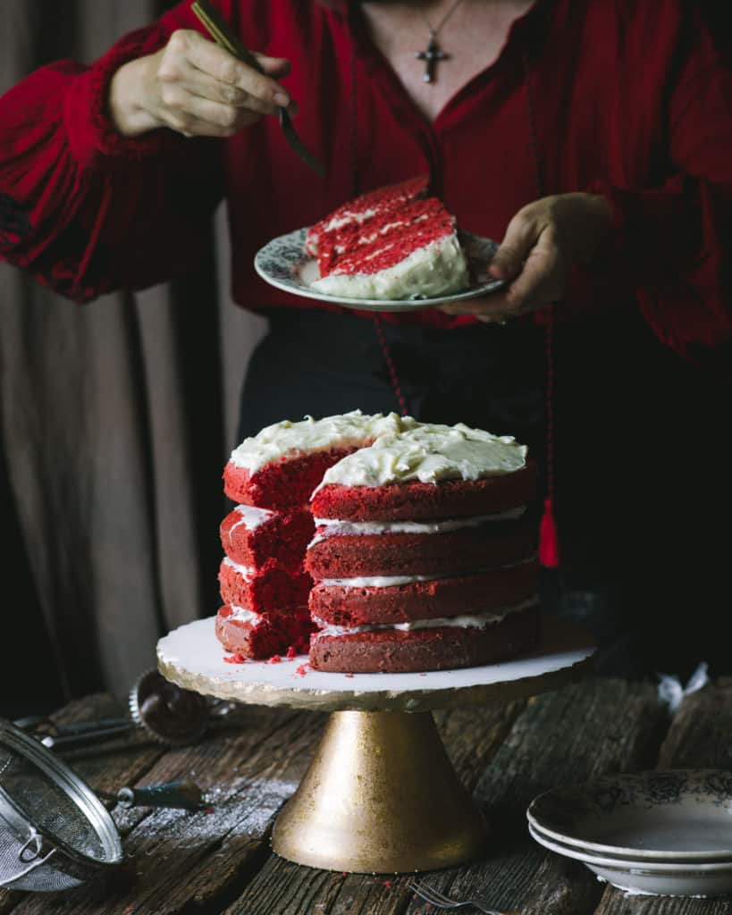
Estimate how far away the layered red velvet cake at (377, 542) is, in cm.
154.7
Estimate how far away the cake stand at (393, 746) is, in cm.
151.0
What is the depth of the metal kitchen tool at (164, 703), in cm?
171.2
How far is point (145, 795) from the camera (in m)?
1.570
